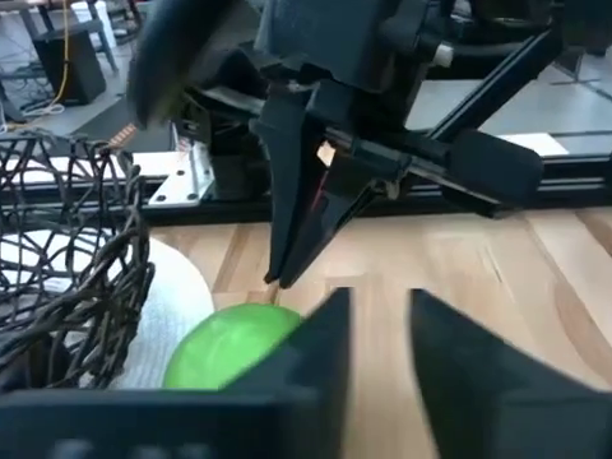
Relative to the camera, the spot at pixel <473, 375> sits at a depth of 6.2 centimeters.
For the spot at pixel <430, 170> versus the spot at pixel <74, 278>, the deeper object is the spot at pixel <74, 278>.
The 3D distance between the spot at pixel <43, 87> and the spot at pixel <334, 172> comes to 422.2 centimeters.
